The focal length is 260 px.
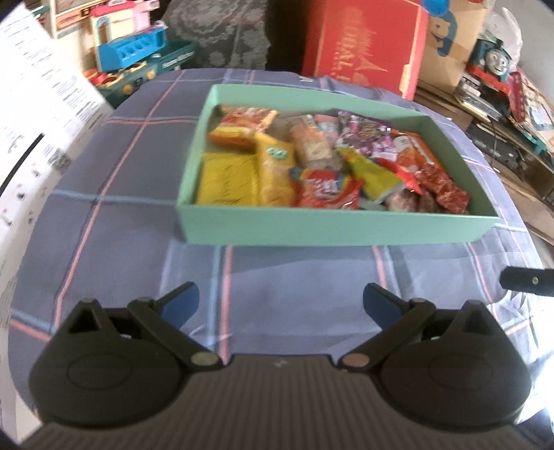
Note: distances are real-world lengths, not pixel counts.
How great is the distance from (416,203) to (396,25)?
0.606m

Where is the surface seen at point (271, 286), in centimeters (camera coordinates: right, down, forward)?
(-0.7, 5.8, 22.8)

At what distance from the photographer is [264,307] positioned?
21.5 cm

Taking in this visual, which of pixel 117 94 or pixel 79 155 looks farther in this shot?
pixel 117 94

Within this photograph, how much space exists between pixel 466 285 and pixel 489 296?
46 millimetres

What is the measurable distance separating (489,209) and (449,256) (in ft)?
0.313

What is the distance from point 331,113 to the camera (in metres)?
0.388

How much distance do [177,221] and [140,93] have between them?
349 millimetres

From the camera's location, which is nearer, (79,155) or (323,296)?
(323,296)

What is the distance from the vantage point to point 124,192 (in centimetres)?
26.7

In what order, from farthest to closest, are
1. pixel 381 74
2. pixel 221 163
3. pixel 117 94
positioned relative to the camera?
pixel 381 74, pixel 117 94, pixel 221 163

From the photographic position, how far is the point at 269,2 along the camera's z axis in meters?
0.667

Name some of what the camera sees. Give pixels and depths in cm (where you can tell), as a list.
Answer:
- shallow green box (332, 227): 23.3 cm
- red gift box (359, 45): 57.1 cm
- rainbow red bag (325, 189): 28.2 cm
- white printed sheet (30, 121)

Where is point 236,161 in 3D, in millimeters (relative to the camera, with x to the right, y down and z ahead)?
(-49, -69, 286)

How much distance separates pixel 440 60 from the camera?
0.608 metres

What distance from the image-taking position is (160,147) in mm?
322

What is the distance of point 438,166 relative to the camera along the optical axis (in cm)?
35.0

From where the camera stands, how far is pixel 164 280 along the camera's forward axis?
214mm
